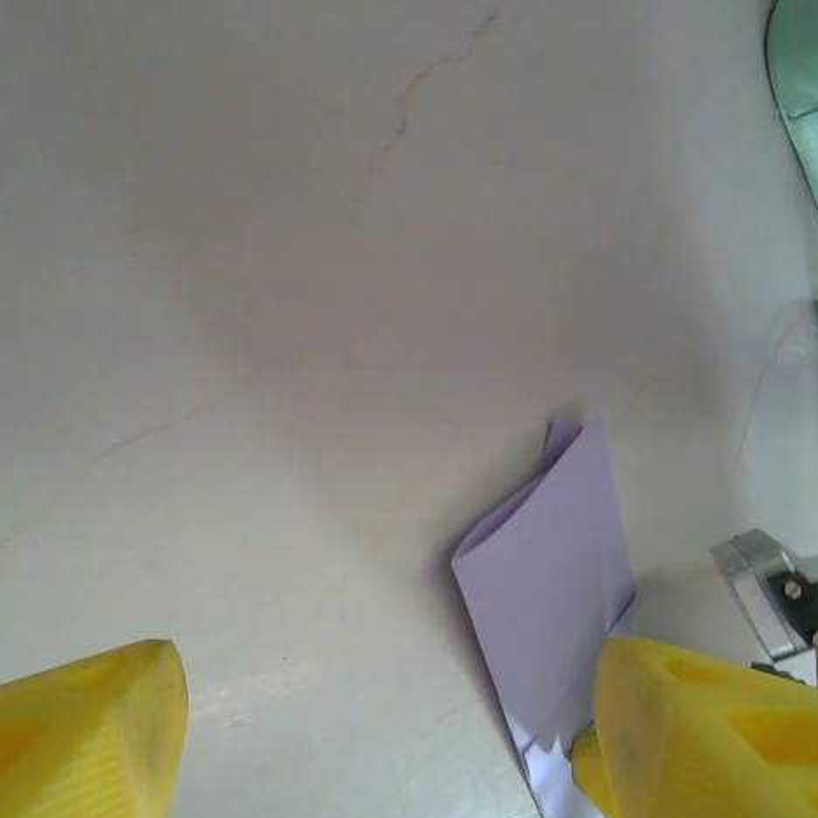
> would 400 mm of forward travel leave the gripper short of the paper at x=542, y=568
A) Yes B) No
B) No
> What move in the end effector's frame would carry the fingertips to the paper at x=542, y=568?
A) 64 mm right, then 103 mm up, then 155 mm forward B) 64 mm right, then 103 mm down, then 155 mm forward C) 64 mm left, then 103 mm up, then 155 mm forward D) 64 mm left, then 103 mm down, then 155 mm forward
B) 64 mm right, then 103 mm down, then 155 mm forward
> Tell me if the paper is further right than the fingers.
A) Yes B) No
A) Yes
